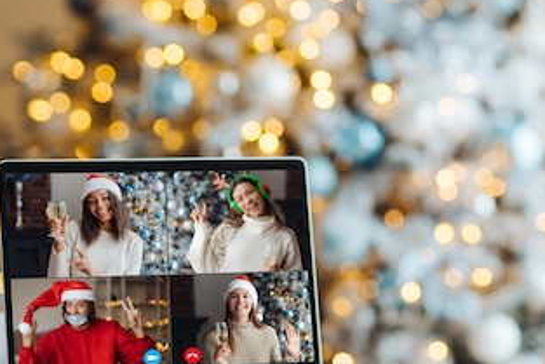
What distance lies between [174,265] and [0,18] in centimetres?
258

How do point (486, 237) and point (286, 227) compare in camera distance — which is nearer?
point (286, 227)

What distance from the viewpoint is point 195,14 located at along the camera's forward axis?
2575 millimetres

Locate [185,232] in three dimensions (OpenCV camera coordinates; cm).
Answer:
(-8, 5, 122)

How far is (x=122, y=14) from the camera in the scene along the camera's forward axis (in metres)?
2.54

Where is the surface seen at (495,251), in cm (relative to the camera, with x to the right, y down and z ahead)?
(47, 15, 267)

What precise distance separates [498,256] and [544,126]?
324 millimetres

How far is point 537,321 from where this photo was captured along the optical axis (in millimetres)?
2596

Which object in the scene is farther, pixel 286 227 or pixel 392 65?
pixel 392 65

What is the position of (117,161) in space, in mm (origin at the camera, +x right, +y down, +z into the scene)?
(-149, -20, 1240)

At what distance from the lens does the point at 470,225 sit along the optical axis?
251 cm

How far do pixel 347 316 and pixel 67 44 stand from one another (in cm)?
83

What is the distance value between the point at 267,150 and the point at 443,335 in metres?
0.51

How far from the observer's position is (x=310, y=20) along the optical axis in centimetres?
246

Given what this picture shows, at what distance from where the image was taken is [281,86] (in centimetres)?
240

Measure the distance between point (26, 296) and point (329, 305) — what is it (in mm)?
1404

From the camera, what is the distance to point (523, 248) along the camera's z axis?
2511mm

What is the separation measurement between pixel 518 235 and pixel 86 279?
1484 millimetres

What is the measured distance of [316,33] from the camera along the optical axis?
8.08 feet

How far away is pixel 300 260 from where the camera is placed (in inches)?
49.3

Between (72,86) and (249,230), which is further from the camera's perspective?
(72,86)
